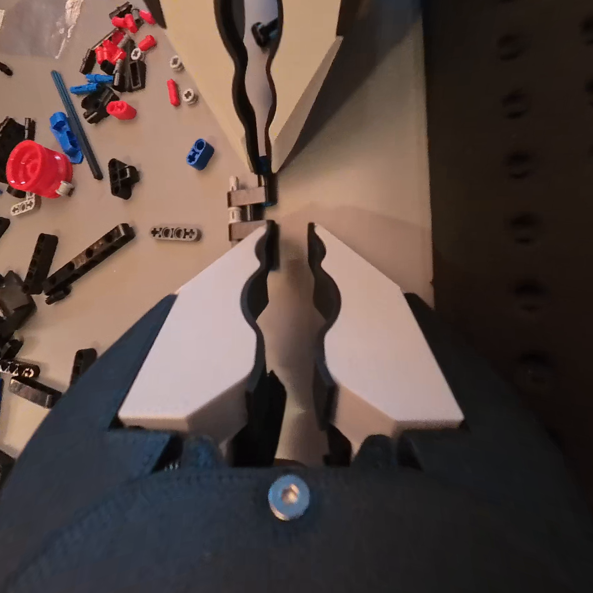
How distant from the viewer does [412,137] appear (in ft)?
0.457

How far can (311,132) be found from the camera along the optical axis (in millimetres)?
154

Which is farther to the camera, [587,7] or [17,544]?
[587,7]

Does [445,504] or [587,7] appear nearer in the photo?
[445,504]

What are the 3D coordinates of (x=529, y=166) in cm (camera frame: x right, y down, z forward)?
(7.7, -4.4, 10.8)

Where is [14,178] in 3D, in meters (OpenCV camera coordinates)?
(-0.174, -0.074, 0.198)

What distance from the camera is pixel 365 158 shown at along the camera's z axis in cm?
14.6

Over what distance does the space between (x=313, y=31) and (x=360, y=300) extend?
0.090 meters

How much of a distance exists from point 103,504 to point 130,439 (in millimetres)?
12

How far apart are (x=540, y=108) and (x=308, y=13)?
0.083 meters

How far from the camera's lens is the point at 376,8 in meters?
0.144

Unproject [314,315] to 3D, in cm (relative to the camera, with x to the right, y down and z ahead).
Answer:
(0.8, 0.7, 15.3)

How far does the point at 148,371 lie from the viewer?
0.074 metres

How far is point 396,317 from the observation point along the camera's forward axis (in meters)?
0.088

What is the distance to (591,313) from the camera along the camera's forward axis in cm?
10.3

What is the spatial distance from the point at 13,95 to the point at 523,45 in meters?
0.317

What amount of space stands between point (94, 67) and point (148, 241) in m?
0.131

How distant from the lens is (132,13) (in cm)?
18.9

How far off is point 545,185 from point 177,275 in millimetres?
163

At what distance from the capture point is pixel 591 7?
0.334 ft
